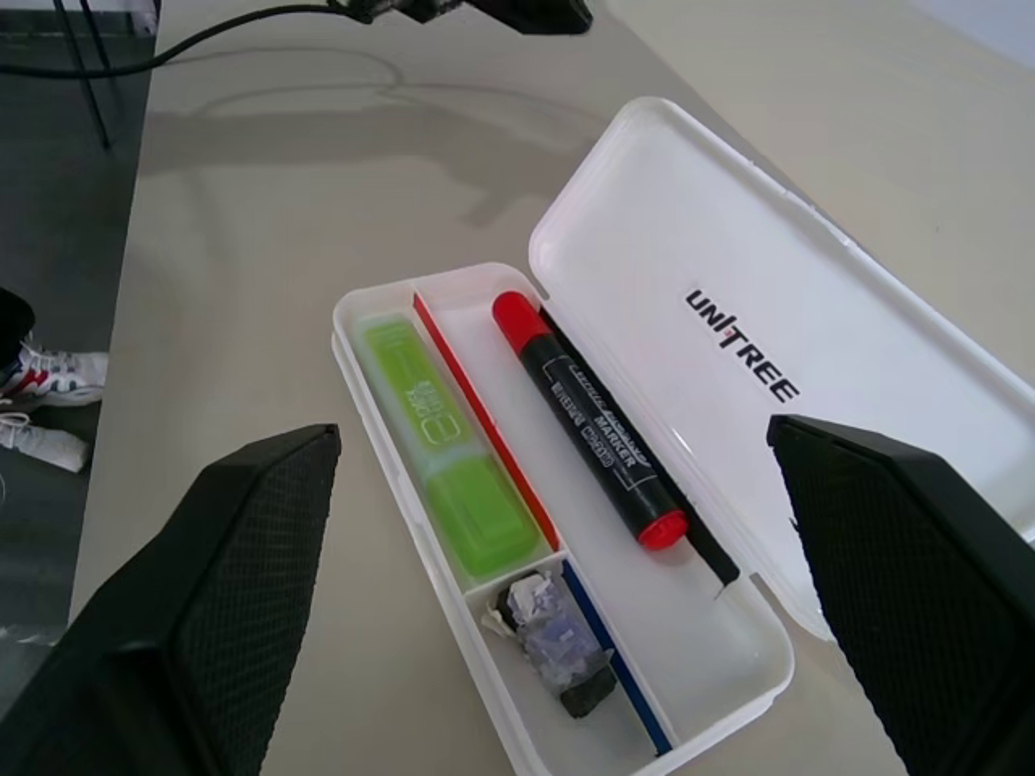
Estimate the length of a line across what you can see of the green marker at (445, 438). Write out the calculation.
Physical span ≈ 2.6 cm
Edges: (409, 462), (469, 424)
Span in pixels = √((469 − 409)² + (462 − 424)²) = 71 px
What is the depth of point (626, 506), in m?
0.230
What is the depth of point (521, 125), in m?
0.425
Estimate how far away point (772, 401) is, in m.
0.214
